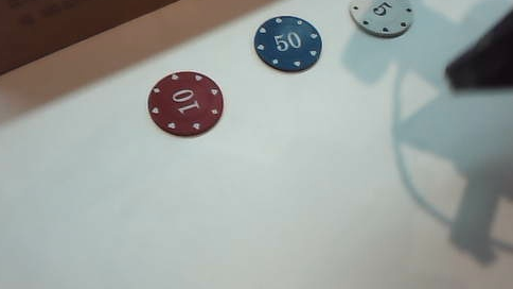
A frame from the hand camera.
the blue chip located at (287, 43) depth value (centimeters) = 27.4
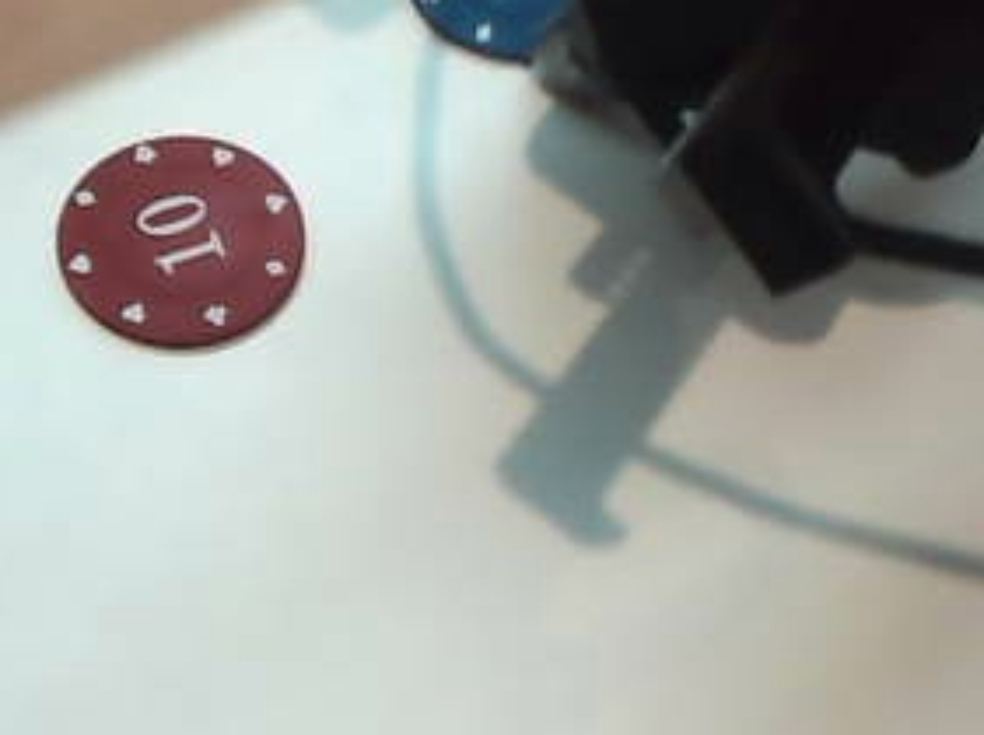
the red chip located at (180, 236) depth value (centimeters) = 25.1
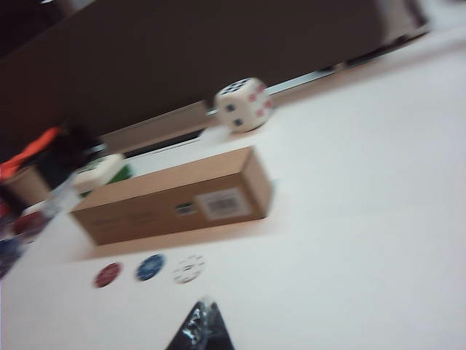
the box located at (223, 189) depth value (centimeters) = 38.1
